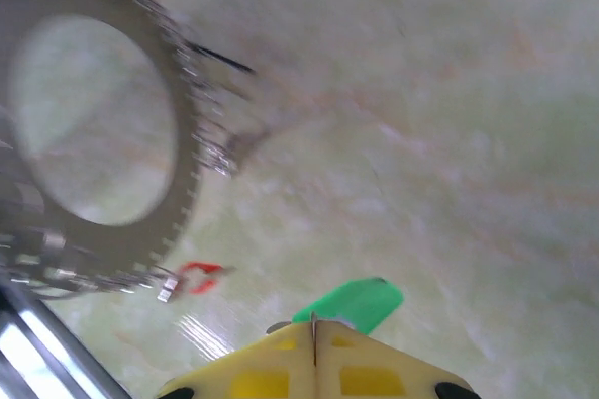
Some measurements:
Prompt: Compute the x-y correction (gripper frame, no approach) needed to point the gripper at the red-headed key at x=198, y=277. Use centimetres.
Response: 8.1 centimetres left, then 10.8 centimetres down.

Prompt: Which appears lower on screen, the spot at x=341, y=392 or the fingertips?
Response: The spot at x=341, y=392.

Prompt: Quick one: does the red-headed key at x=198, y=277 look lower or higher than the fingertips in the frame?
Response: Higher.

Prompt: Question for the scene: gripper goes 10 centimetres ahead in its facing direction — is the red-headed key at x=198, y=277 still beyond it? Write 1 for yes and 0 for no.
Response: 1

